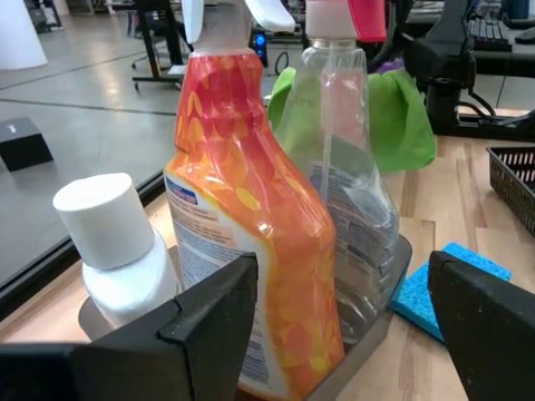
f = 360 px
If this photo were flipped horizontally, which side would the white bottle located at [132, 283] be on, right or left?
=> right
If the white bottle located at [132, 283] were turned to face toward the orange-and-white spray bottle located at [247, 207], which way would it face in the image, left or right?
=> right
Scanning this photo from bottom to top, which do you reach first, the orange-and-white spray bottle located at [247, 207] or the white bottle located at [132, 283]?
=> the white bottle
